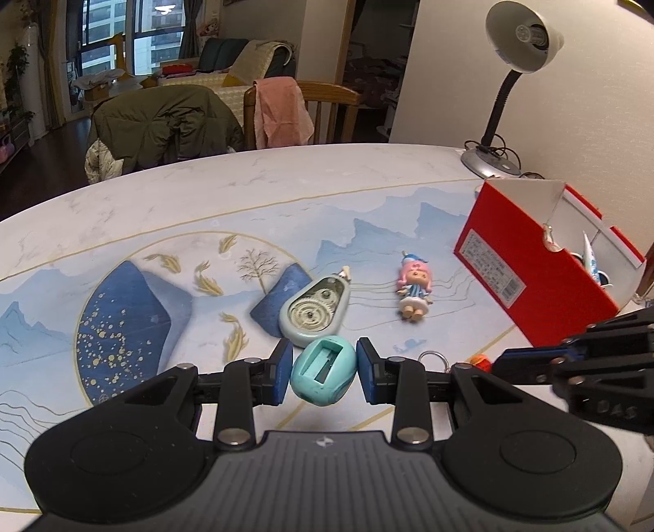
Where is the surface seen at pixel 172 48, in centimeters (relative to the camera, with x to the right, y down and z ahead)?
(-215.9, -318.7, 308.8)

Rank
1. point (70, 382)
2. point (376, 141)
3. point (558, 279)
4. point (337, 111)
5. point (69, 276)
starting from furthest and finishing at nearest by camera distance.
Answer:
point (376, 141) > point (337, 111) > point (69, 276) > point (558, 279) > point (70, 382)

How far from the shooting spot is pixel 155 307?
0.836ft

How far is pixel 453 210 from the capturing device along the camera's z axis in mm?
458

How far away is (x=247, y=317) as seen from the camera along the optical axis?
0.867 ft

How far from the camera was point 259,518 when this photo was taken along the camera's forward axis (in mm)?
38

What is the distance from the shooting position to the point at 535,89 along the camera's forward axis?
599 millimetres

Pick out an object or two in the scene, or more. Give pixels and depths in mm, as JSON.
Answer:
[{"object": "desk lamp", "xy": [511, 82], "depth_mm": 493}, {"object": "patterned tabletop", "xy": [204, 213], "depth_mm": 364}, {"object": "teal pencil sharpener", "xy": [323, 369], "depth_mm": 136}, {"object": "pale green correction tape dispenser", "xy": [314, 312], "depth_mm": 260}, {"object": "pink-haired doll", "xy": [414, 287], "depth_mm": 282}]

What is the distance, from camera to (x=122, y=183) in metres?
0.398

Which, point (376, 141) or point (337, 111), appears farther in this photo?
point (376, 141)

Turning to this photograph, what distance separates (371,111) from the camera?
320.6 cm

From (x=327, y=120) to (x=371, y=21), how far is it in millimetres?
2816

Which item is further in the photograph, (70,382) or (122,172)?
(122,172)

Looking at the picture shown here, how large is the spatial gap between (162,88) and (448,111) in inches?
40.61

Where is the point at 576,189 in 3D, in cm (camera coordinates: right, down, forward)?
(68.9, -22.8, 59.9)

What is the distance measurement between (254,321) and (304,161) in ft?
1.101

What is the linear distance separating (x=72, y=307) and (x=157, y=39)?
186.23 inches

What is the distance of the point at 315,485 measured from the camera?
0.152ft
